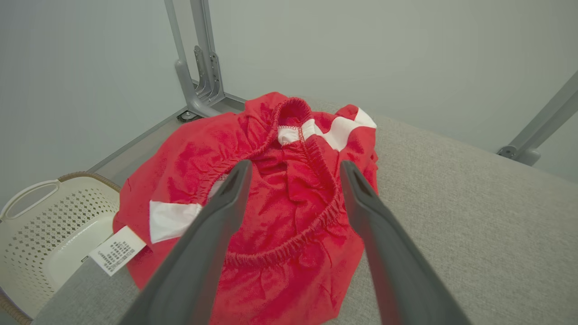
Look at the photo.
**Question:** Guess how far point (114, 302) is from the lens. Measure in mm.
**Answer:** In this image, the depth of point (114, 302) is roughly 173 mm.

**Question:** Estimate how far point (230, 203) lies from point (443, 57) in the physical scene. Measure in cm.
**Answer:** The Euclidean distance from point (443, 57) to point (230, 203) measures 63.2 cm.

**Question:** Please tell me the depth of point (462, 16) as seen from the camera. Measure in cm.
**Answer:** In camera coordinates, point (462, 16) has a depth of 45.2 cm.

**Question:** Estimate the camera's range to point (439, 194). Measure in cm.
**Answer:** From where the picture was taken, point (439, 194) is about 25.4 cm away.

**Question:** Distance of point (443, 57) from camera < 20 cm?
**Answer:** No

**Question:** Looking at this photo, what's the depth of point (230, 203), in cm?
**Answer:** From where the picture was taken, point (230, 203) is about 8.1 cm away.

